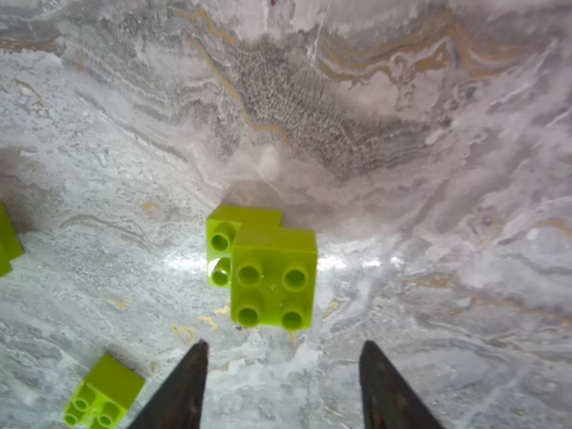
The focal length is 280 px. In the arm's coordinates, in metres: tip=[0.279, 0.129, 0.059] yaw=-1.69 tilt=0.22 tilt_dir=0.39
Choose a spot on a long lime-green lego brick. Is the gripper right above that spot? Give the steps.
Long lime-green lego brick: at (107, 391)
Where the gripper would land: (292, 277)
Error right in the picture ≈ -0.107 m
Error up in the picture ≈ -0.069 m
Picture right, in the arm's axes = (cos(yaw), sin(yaw)) = (cos(-1.69), sin(-1.69)) = (-0.119, -0.993)
Picture up, in the arm's axes = (-sin(yaw), cos(yaw)) = (0.993, -0.119)
Move = error right × picture right + error up × picture up = -0.107 × (-0.119, -0.993) + (-0.069) × (0.993, -0.119) = (-0.056, 0.114) m
New position = tip + move = (0.279, 0.129) + (-0.056, 0.114) = (0.223, 0.243) m
Distance to move = √((-0.056)² + 0.114²) = 0.127 m
Lined up (within 0.02 m)? 0.127 ≥ 0.02, so no
